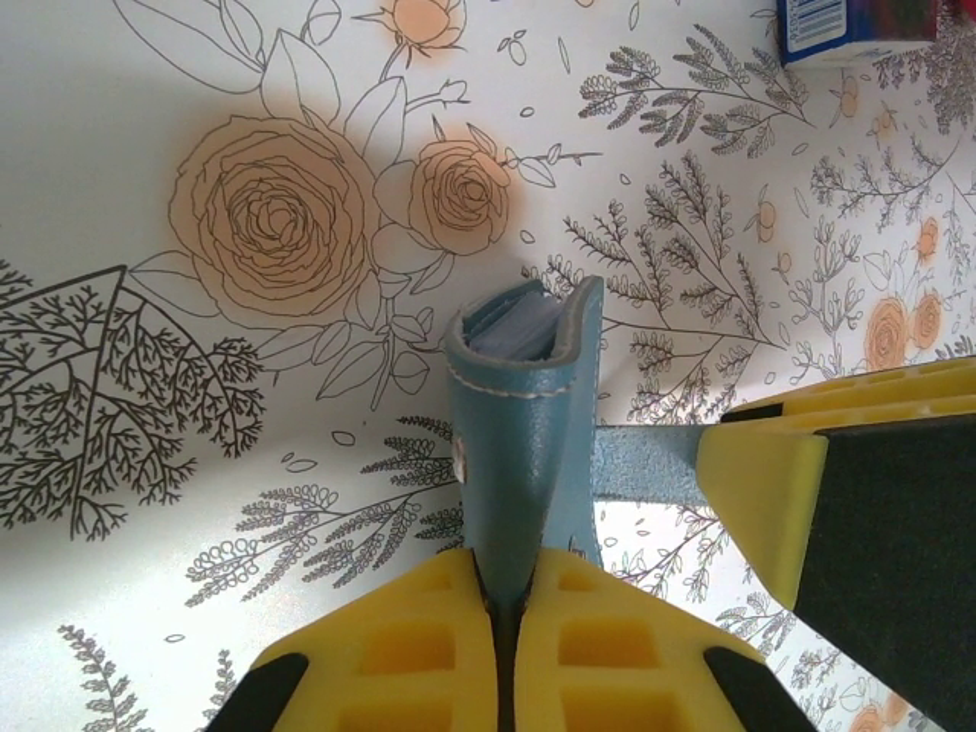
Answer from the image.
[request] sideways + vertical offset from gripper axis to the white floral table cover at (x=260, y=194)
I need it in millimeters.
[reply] left 47 / up 52
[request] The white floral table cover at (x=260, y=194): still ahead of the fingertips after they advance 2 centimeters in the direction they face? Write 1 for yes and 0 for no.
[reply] 1
